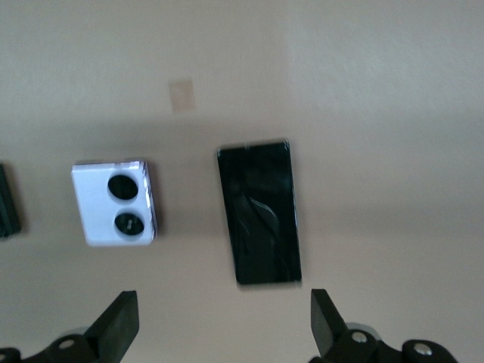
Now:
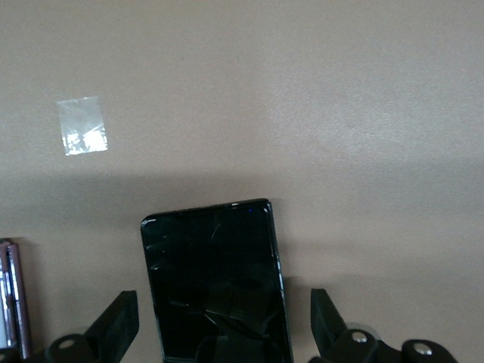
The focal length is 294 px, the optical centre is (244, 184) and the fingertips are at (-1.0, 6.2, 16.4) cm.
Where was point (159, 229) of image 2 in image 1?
[227, 160]
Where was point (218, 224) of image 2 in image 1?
[257, 157]
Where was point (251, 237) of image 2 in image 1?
[279, 167]
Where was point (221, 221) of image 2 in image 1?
[259, 154]
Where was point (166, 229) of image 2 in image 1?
[230, 160]
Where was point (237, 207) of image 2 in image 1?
[268, 145]
